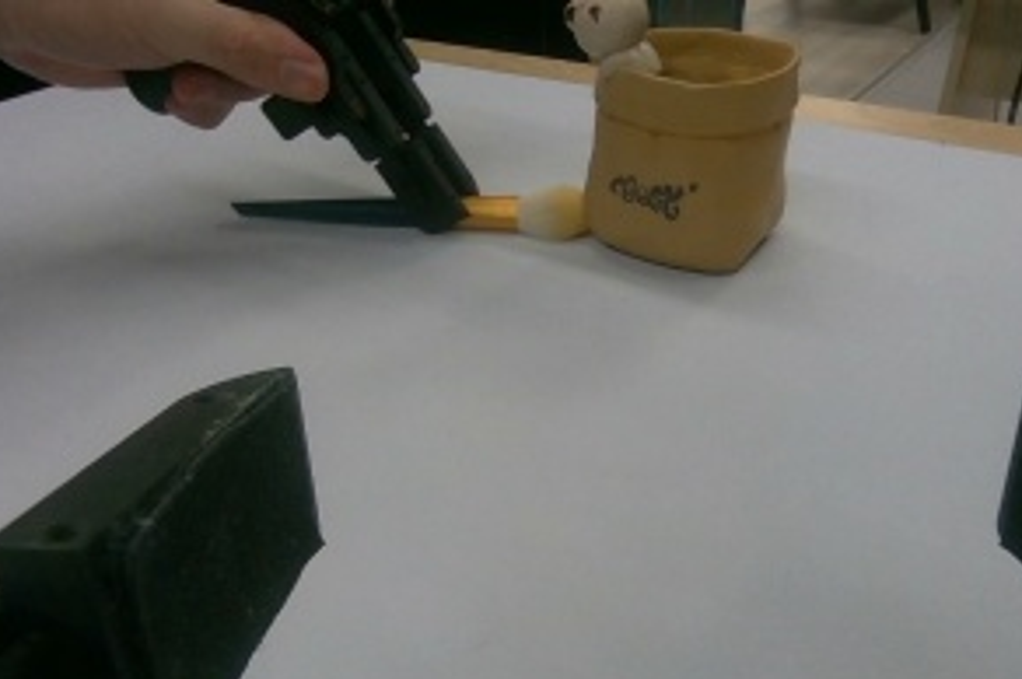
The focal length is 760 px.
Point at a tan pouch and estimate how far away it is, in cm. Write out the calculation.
Pixel: (691, 152)
Edge pixels: (597, 139), (785, 158)
Size in pixels = sqrt((785 - 597)**2 + (158 - 139)**2) = 189 px
Actual size ~ 7.4 cm
Depth = focal length * actual size / size in pixels = 760 * 7.4 / 189 = 29.8 cm
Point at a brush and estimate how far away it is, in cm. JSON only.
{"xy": [390, 211], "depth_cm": 36.0}
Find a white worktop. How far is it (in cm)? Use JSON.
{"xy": [705, 491], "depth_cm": 22.3}
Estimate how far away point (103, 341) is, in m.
0.30
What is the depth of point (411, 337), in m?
0.29
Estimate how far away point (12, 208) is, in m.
0.40
